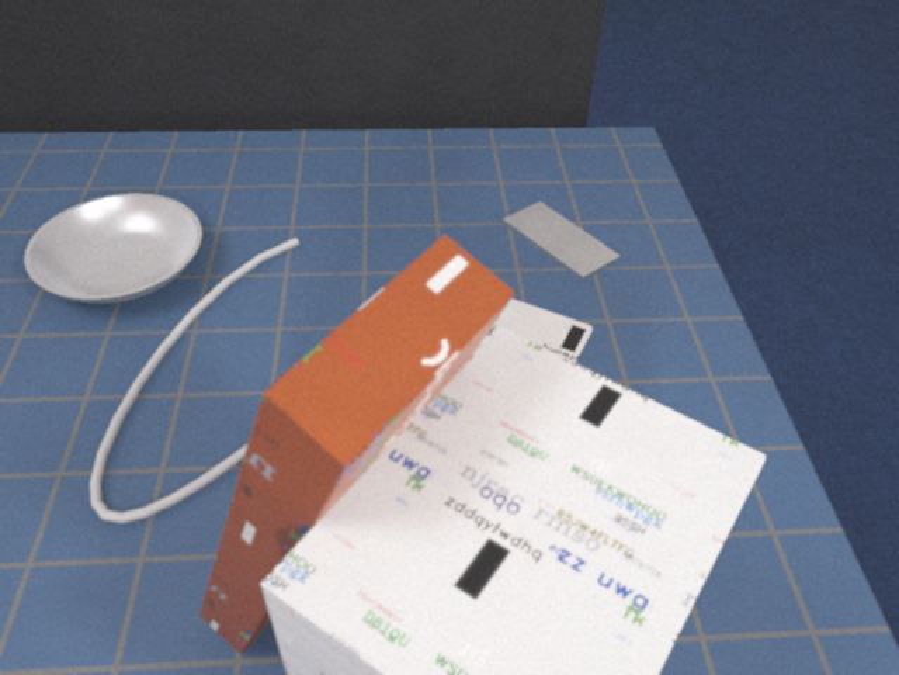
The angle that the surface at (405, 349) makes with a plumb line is 69°.
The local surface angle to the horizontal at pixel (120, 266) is 0°.
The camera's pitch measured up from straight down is 45°.
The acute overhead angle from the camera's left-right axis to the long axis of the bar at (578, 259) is 51°.
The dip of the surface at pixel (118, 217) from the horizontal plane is 45°.
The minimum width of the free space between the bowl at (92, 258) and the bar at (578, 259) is 19.4 centimeters.
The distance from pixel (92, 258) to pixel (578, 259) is 30.5 centimeters.
